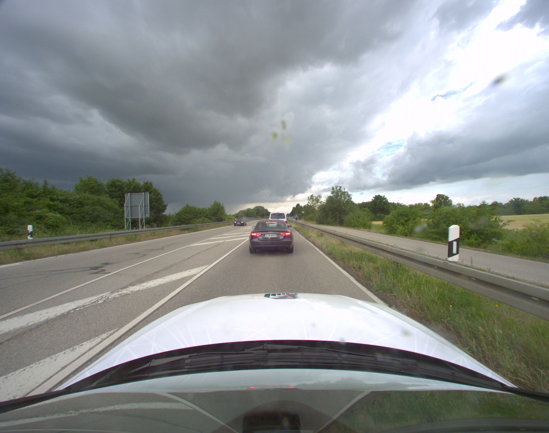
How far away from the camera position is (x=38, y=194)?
1987 cm

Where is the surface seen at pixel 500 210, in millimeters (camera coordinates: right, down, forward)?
(82975, -1761, 76760)

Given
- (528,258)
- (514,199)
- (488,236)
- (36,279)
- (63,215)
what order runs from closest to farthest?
(36,279), (528,258), (488,236), (63,215), (514,199)

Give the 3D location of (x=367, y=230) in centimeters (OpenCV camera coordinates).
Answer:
(854, 142, 1968)

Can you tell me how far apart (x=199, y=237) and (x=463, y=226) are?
16.9 m

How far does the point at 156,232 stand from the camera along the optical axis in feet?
53.9

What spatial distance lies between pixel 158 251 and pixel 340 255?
7.78 metres

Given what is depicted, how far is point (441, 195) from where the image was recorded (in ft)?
242

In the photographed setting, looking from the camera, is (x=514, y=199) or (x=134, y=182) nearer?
(x=134, y=182)

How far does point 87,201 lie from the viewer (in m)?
22.8

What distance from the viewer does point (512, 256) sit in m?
7.25

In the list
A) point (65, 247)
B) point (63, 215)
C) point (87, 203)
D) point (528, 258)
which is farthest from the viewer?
point (87, 203)

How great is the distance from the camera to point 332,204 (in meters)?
30.5

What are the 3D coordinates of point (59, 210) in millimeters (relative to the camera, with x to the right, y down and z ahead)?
(-19797, -432, 18596)

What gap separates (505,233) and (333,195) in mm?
23210

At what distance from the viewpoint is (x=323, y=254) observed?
7.94m

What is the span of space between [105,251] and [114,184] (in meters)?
27.8

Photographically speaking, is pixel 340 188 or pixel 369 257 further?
pixel 340 188

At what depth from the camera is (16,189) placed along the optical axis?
19.0 metres

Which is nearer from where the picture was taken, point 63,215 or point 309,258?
point 309,258

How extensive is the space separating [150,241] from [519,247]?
18.5m

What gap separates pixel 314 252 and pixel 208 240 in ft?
25.4

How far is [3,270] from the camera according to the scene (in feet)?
20.2
